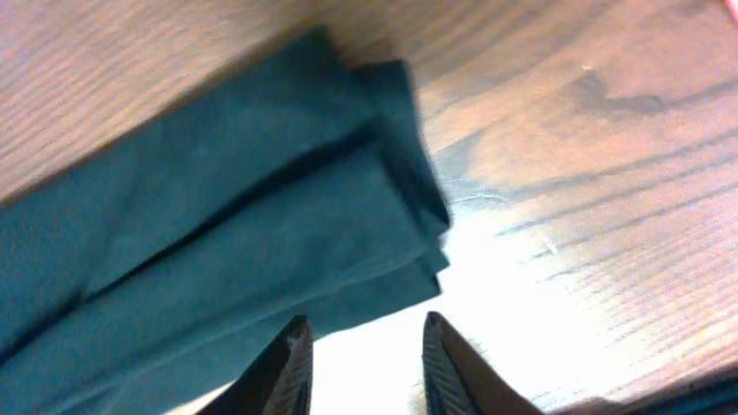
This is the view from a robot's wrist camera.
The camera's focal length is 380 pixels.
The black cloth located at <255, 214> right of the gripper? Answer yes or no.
no
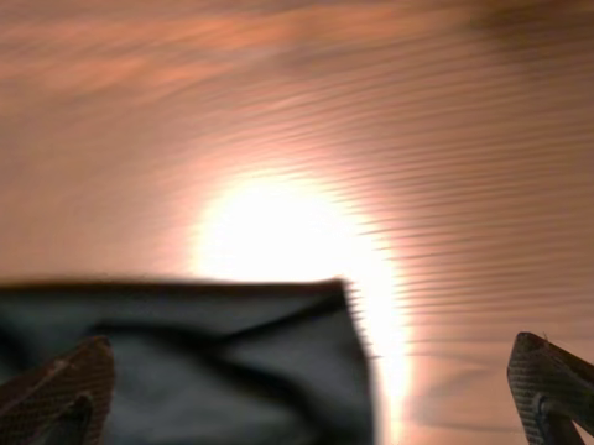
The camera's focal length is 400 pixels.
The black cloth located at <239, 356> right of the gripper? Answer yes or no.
no
